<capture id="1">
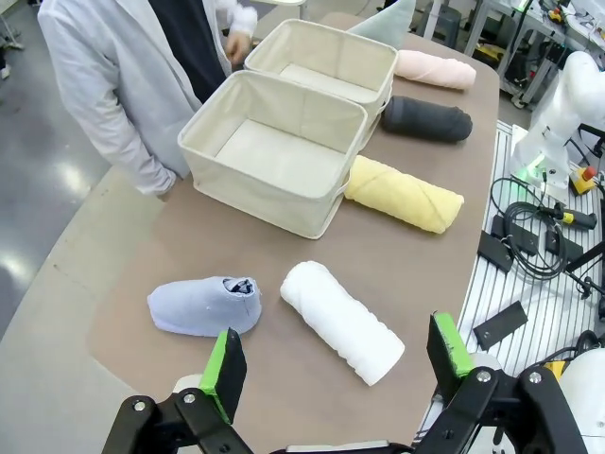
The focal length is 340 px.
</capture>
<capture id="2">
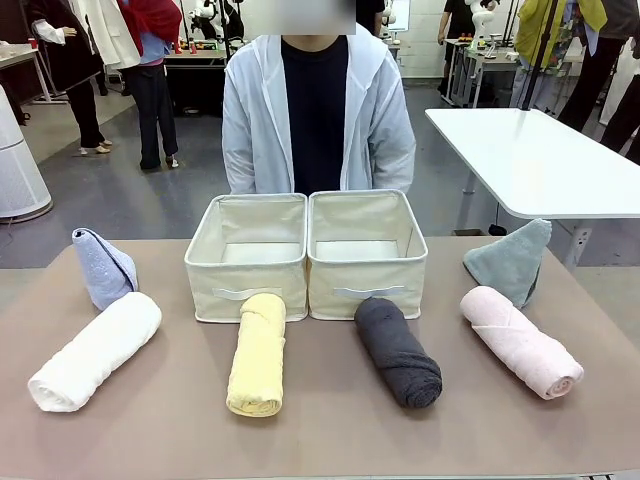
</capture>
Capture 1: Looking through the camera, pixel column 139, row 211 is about 1.60 meters away.
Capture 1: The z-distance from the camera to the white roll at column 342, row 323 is 0.48 meters.
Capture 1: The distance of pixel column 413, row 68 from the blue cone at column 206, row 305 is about 0.74 meters.
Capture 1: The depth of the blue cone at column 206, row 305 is 0.43 meters.
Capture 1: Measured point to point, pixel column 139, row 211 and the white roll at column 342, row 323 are 1.44 meters apart.
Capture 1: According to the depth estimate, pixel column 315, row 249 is 0.61 meters from the camera.
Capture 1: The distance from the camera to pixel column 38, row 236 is 1.53 meters.
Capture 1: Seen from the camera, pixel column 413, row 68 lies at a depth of 0.77 meters.
